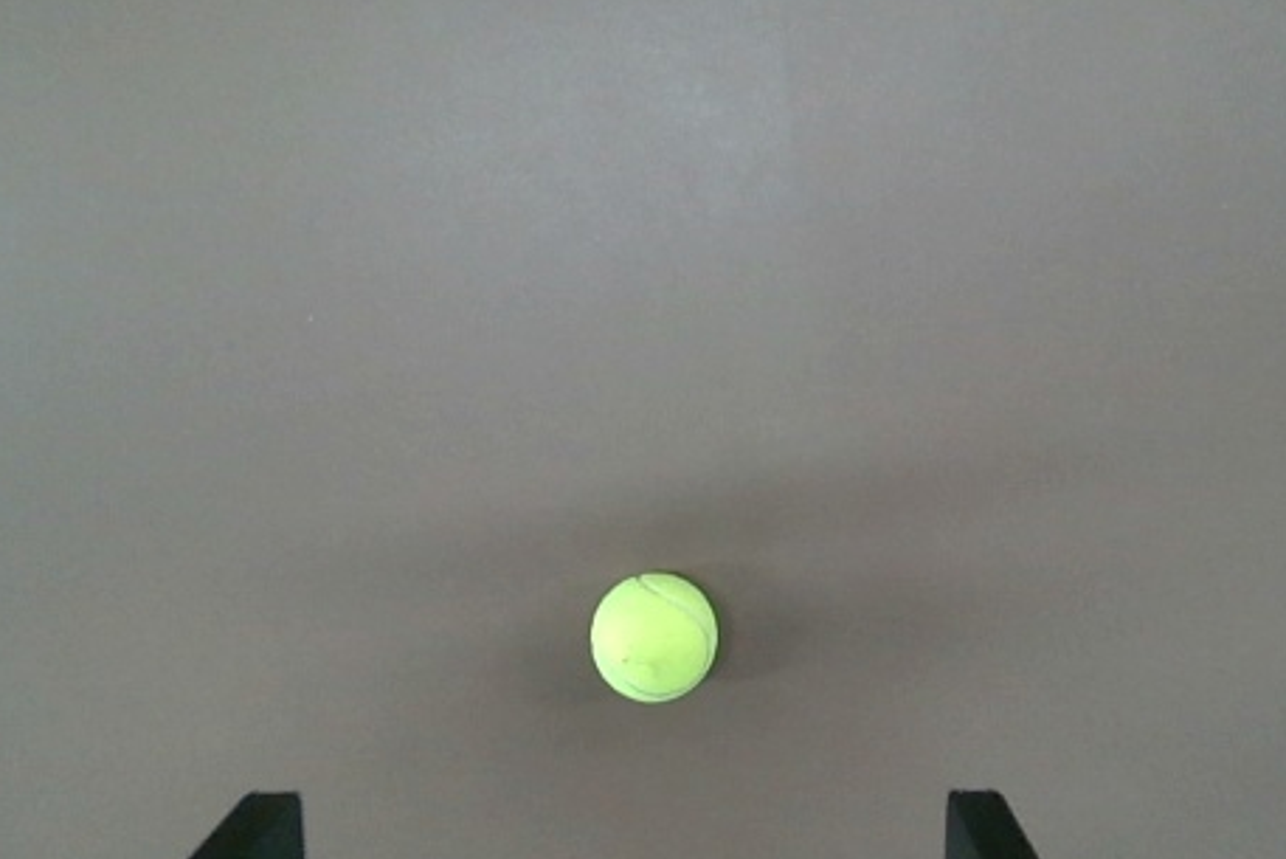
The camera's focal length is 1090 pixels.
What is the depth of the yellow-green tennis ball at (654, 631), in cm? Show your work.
Physical span ≈ 6.4 cm
Edge pixels: (654, 575), (654, 702)
Span in pixels = 702 − 575 = 127 px
Depth = focal length × physical span / span in pixels = 1090 × 6.4 / 127 = 54.9 cm
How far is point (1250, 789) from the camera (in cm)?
59.2
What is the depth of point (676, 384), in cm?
56.7
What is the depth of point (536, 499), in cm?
57.6
